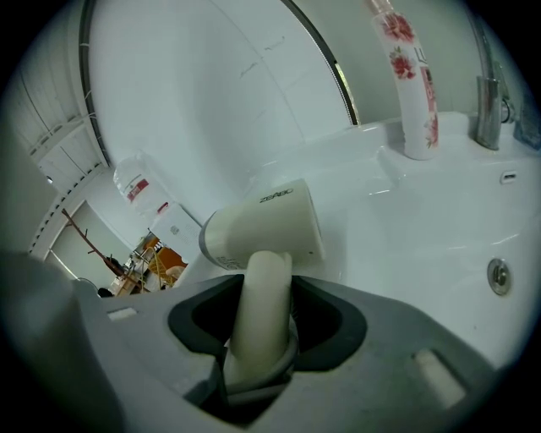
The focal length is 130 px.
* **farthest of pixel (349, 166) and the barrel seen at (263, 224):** Pixel (349, 166)
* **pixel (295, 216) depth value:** 83 millimeters
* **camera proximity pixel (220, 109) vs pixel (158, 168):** Pixel (220, 109)
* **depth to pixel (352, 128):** 170 millimeters
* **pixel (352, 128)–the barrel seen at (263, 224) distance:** 230 millimeters
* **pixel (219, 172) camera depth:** 416 millimeters
